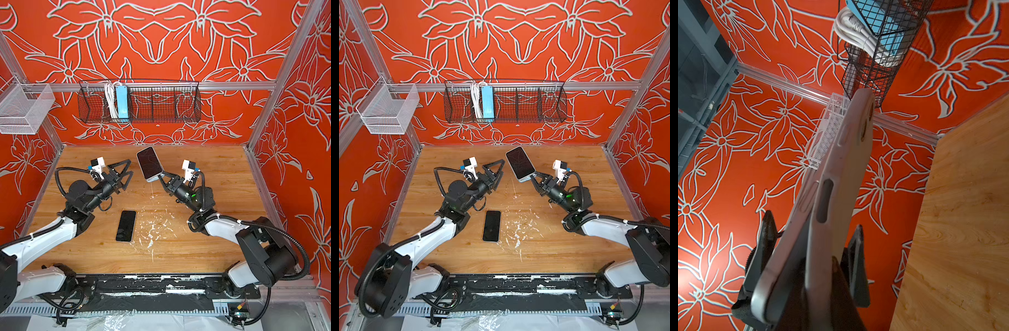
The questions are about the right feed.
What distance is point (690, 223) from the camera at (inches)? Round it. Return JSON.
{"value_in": 26}
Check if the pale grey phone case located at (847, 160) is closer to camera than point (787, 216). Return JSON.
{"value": true}
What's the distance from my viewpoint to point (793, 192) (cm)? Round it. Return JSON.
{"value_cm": 73}
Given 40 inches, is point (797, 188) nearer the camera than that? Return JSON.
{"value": true}
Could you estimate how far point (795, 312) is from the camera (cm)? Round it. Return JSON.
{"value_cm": 6}
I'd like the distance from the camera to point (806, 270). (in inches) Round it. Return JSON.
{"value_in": 3}
